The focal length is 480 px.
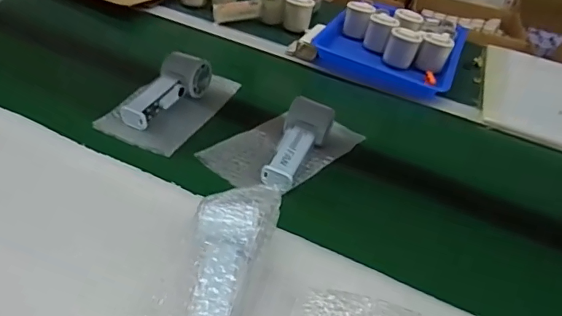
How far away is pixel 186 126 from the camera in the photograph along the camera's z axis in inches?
25.60

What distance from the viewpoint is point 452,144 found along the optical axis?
2.461ft

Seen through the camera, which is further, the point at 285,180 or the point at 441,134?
the point at 441,134

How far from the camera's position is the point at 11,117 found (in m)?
0.571

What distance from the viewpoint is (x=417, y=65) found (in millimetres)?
878

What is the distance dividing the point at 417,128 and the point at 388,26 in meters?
0.215

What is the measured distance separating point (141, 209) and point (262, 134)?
0.647ft

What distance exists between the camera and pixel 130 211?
0.550m

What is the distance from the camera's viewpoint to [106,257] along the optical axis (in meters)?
0.519

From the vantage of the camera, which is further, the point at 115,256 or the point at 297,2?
the point at 297,2

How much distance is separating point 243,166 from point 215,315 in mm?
267

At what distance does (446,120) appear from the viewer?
760 millimetres

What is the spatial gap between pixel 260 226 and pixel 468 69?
24.86 inches

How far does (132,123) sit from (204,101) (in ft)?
0.391

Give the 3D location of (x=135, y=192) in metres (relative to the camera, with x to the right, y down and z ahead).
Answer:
(-0.173, 0.040, 0.560)

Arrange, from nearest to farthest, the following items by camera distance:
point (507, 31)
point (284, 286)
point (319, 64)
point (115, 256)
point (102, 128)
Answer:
1. point (284, 286)
2. point (115, 256)
3. point (102, 128)
4. point (319, 64)
5. point (507, 31)

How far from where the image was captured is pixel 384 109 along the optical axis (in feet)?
2.605

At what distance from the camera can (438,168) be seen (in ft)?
2.486

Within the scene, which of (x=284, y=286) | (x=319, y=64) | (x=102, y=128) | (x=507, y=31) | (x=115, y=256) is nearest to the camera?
(x=284, y=286)

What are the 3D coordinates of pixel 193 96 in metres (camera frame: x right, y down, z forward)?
(-0.129, -0.090, 0.698)

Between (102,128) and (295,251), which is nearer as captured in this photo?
(295,251)

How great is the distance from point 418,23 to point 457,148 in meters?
0.303

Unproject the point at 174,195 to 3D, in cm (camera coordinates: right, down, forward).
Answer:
(-12.5, 4.4, 55.2)
